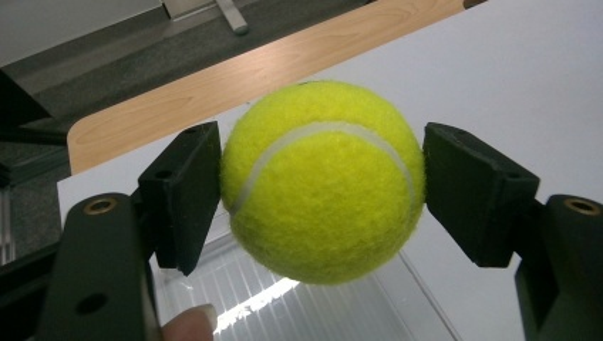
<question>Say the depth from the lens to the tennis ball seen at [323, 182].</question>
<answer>The camera is 7.0 cm from the tennis ball seen at [323, 182].</answer>
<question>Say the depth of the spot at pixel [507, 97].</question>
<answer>The camera is 30.8 cm from the spot at pixel [507, 97].</answer>
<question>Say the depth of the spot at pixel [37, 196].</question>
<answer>The camera is 108.2 cm from the spot at pixel [37, 196].</answer>
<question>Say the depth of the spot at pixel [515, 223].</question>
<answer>The camera is 7.3 cm from the spot at pixel [515, 223].</answer>
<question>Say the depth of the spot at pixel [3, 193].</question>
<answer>The camera is 107.4 cm from the spot at pixel [3, 193].</answer>
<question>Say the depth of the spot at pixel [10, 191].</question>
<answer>The camera is 110.0 cm from the spot at pixel [10, 191].</answer>
